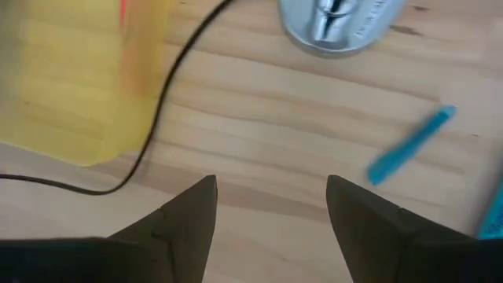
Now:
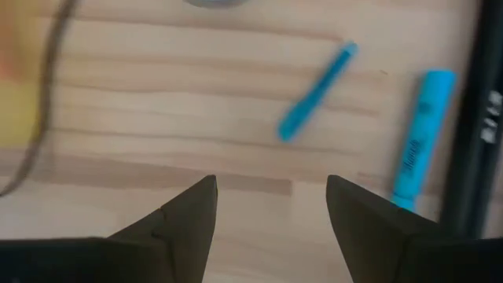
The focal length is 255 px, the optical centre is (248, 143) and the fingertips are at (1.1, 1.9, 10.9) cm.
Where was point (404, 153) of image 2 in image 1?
[491, 215]
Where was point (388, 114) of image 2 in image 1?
[476, 174]
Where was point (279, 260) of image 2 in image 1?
out of view
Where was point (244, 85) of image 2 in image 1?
[339, 128]
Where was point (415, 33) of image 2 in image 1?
out of view
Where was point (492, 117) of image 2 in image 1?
out of view
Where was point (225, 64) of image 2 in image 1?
[325, 107]
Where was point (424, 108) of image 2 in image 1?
out of view
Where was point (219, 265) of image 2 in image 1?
out of view
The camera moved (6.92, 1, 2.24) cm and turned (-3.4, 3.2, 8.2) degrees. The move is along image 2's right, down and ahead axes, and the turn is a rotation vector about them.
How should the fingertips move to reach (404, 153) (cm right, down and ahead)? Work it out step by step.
Same point in image 1: (491, 215)
Lens distortion: small
Corrected for the turn = (491, 215) rotated by (3.4, -3.2, -8.2) degrees = (469, 164)
Parallax in x = 469 − 404 = 65 px
Pixels from centre = 469 − 248 = 221 px
Depth = (focal length × move right − pixels from centre × move ahead) ÷ parallax = (255 × 6.92 − 221 × 2.24) ÷ 65 = (1764.6 − 495.04) ÷ 65 = 1269.56 ÷ 65 = 19.5 cm
Right of the camera = (x − centre x) × depth ÷ focal length = (404 − 248) × 19.5 ÷ 255 = 11.9 cm
Down from the camera = (y − centre y) × depth ÷ focal length = (153 − 143) × 19.5 ÷ 255 = 0.8 cm
Offset = (right, down, depth) − fingertips = (11.9, 0.8, 19.5) − (1.1, 1.9, 10.9) = (10.8, -1.1, 8.6) cm
Between the fingers? no
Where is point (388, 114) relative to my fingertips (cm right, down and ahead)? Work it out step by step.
Same point in image 1: (476, 174)
Lens distortion: small
Corrected for the turn = (476, 174) rotated by (3.4, -3.2, -8.2) degrees = (452, 128)
Parallax in x = 452 − 388 = 64 px
Pixels from centre = 452 − 248 = 204 px
Depth = (focal length × move right − pixels from centre × move ahead) ÷ parallax = (255 × 6.92 − 204 × 2.24) ÷ 64 = (1764.6 − 456.96) ÷ 64 = 1307.64 ÷ 64 = 20.4 cm
Right of the camera = (x − centre x) × depth ÷ focal length = (388 − 248) × 20.4 ÷ 255 = 11.2 cm
Down from the camera = (y − centre y) × depth ÷ focal length = (114 − 143) × 20.4 ÷ 255 = -2.3 cm
Offset = (right, down, depth) − fingertips = (11.2, -2.3, 20.4) − (1.1, 1.9, 10.9) = (10.1, -4.2, 9.5) cm
Between the fingers? no
